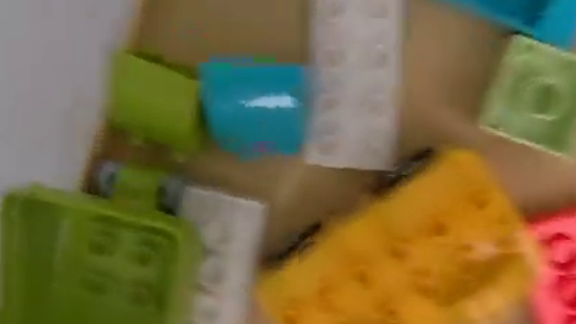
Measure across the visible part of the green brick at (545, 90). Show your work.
Real size ≈ 3.2 cm
Edge pixels: (524, 143), (562, 50)
Apparent size = √((562 - 524)² + (143 - 50)²) = 100 px
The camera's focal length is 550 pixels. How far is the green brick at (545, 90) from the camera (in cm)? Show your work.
Distance from the camera = focal length · real size / apparent size = 550 · 3.2 / 100 = 17.6 cm
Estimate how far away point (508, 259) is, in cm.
18.5
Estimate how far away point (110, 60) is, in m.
0.22
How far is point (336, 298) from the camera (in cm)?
20.0
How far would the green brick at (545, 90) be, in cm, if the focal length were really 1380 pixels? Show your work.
Distance from the camera = focal length · real size / apparent size = 1380 · 3.2 / 100 = 44.2 cm
